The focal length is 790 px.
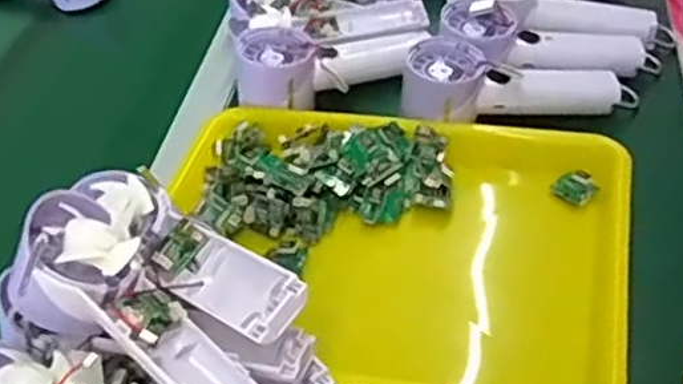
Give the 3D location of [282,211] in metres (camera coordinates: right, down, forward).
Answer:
(-0.041, 0.015, 0.572)

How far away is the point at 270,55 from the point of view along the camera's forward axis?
0.668 metres

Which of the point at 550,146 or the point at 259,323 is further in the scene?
the point at 550,146

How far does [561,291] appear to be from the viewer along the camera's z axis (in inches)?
20.75

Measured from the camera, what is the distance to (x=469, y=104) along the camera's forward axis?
613 millimetres

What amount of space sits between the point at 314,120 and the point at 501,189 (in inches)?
6.22

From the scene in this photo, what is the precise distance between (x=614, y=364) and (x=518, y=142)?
0.676 ft

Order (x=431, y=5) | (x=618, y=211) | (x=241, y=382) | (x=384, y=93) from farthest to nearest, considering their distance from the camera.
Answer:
(x=431, y=5), (x=384, y=93), (x=618, y=211), (x=241, y=382)

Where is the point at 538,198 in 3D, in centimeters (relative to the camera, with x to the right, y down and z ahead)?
(14.6, 0.5, 57.6)

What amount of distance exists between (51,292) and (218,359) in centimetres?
9.0

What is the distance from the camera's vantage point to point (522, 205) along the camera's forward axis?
0.576m

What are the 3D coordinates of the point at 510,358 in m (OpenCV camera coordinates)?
(0.110, 0.108, 0.501)

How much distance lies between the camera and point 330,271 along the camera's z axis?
1.838ft

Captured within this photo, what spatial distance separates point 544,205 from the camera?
0.573 metres

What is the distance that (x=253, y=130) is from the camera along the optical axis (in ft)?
2.081

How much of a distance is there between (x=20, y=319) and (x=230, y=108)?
0.902ft

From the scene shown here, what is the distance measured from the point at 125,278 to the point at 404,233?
0.687 feet

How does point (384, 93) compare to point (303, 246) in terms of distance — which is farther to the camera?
point (384, 93)

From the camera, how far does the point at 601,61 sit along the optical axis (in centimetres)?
66.3

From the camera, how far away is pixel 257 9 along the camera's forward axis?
73.6 cm

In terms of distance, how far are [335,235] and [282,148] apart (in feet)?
0.299

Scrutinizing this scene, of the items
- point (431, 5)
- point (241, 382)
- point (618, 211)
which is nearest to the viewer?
point (241, 382)

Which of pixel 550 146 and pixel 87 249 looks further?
pixel 550 146
